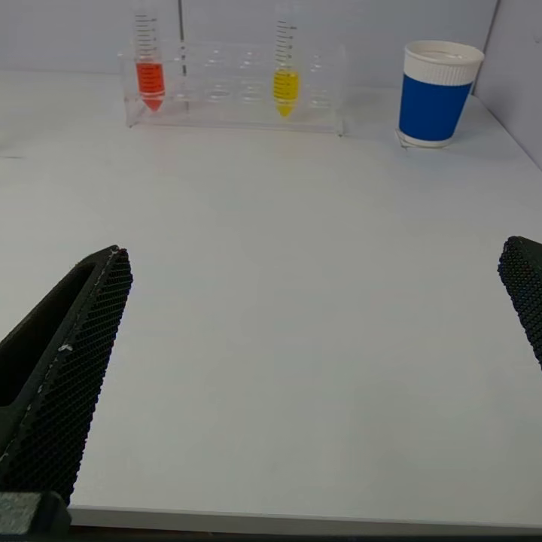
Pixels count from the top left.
If a person described the test tube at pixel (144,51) as being to the left of the cup here, did they get it right? Answer: yes
Tap the cup on its side farthest from the test tube. Does it scoot right or left as the camera sees it? Answer: left
